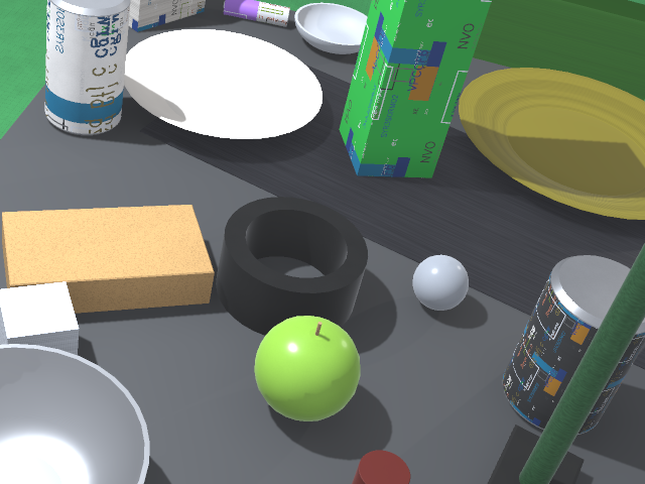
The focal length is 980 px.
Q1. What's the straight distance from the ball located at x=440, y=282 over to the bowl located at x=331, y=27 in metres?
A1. approx 0.440 m

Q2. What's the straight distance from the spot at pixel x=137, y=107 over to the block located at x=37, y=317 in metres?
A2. approx 0.326 m

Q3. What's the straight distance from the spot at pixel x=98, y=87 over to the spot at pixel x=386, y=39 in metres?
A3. approx 0.243 m

